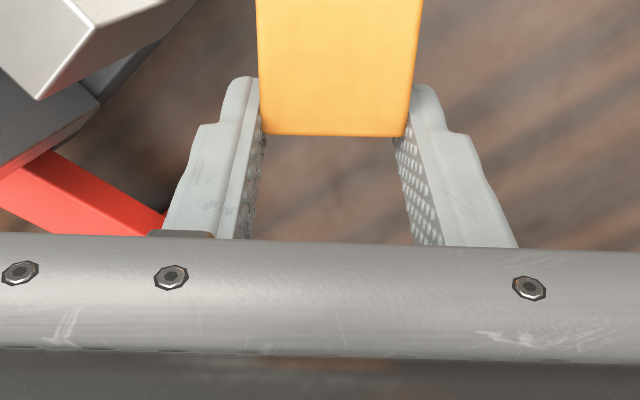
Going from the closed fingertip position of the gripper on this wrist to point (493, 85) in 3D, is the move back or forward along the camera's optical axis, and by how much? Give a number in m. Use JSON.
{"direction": "forward", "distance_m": 0.117}

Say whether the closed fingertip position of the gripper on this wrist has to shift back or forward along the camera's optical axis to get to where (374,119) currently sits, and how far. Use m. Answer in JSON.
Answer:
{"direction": "back", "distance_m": 0.023}

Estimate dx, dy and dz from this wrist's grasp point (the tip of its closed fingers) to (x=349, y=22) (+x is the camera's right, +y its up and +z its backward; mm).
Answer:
(4, 14, 37)

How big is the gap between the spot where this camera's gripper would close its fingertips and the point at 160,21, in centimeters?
10.7

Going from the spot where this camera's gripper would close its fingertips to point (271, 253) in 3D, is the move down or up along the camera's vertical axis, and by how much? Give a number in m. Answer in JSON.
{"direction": "down", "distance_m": 0.036}

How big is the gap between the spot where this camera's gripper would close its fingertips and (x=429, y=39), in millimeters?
136

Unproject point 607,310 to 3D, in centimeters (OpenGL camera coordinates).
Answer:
(3.9, -1.5, -7.1)

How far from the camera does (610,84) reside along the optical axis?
26.7 cm

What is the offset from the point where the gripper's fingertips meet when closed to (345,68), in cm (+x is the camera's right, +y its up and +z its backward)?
(0.3, 0.5, 3.1)

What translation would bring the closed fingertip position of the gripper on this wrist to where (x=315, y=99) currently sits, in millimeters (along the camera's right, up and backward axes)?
(-5, -2, 26)

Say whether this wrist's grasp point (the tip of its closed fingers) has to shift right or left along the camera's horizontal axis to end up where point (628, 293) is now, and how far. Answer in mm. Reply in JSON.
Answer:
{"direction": "right", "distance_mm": 40}

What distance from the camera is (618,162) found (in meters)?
0.286

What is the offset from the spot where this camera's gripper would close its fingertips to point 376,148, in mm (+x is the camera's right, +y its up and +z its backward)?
(30, 3, -148)

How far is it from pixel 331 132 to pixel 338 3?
34 millimetres

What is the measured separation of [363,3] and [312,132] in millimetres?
36

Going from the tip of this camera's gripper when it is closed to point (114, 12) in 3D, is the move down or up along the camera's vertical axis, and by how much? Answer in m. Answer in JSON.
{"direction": "up", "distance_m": 0.034}

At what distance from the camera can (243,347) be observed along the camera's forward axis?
0.212ft

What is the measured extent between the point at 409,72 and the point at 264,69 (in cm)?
3.7

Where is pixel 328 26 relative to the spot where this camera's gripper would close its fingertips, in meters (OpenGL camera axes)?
(-0.001, 0.013, 0.037)

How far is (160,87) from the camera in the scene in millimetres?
317
